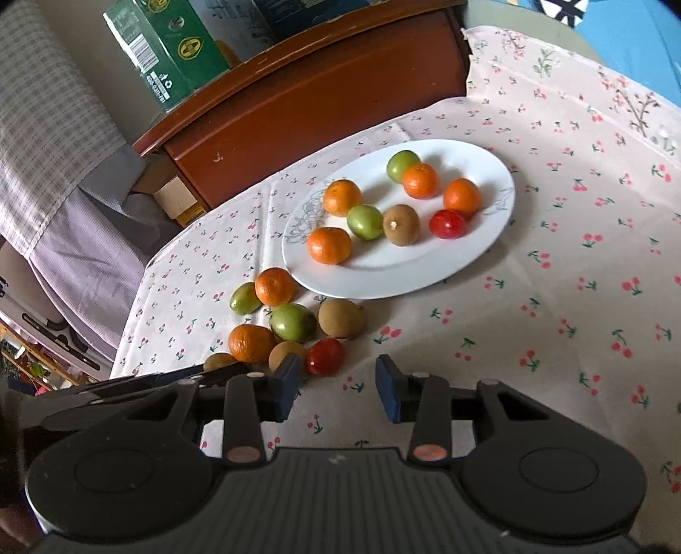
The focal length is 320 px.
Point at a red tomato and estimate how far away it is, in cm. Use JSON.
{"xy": [324, 356], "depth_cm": 18.7}
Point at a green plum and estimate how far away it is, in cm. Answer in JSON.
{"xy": [405, 158], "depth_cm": 26.2}
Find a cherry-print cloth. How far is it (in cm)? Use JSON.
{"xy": [568, 312], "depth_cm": 14.3}
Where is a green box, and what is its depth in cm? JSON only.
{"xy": [171, 73], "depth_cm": 29.6}
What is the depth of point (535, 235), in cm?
18.7
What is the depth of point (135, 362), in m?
0.30
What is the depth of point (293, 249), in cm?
27.3
